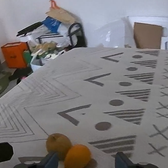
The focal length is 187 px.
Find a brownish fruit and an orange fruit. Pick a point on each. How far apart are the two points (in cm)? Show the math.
Brownish fruit: pixel (59, 143), depth ≈ 18.7 cm
Orange fruit: pixel (77, 157), depth ≈ 17.4 cm
Offset across the image ≈ 2.2 cm
Depth offset = 18.7 - 17.4 = 1.3 cm
Straight-line distance = sqrt(offset across the image^2 + depth offset^2) = sqrt(2.2^2 + 1.3^2) = 2.6 cm
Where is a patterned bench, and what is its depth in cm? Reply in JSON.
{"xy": [155, 100], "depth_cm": 23.0}
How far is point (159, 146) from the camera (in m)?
0.18
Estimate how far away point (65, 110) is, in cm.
25.6
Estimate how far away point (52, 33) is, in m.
1.69
